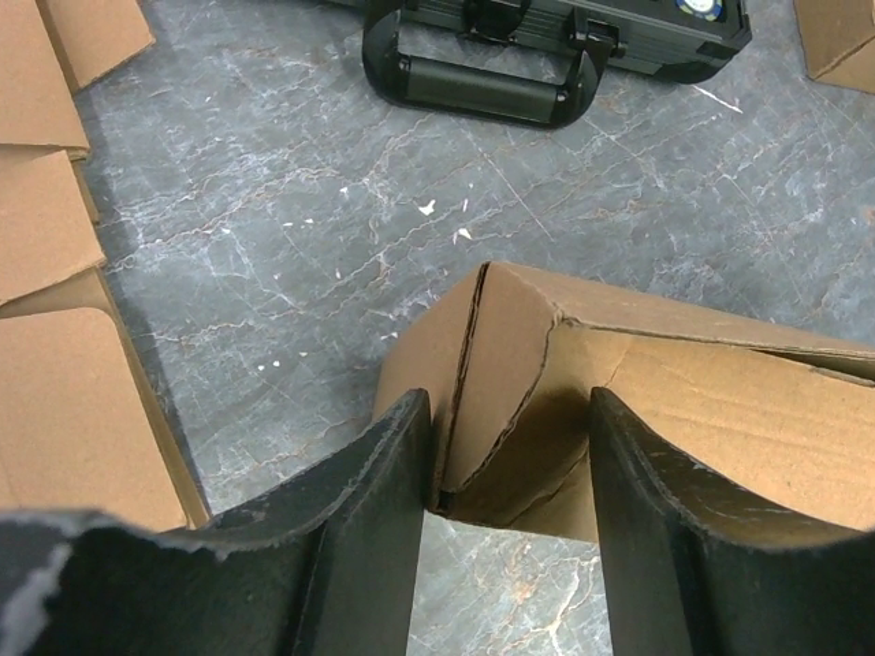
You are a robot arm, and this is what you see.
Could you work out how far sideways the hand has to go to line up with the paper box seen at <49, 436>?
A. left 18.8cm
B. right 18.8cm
A.
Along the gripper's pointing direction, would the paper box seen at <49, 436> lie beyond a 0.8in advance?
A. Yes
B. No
A.
